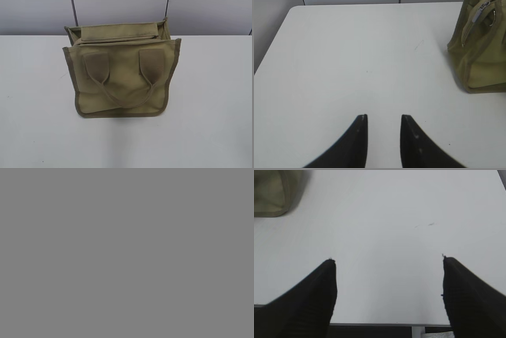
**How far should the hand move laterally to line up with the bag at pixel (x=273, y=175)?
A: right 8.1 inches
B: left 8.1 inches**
B

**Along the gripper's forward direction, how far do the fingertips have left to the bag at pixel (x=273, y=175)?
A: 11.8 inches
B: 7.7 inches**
A

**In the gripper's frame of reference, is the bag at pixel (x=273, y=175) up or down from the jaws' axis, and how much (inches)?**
Up 0.3 inches

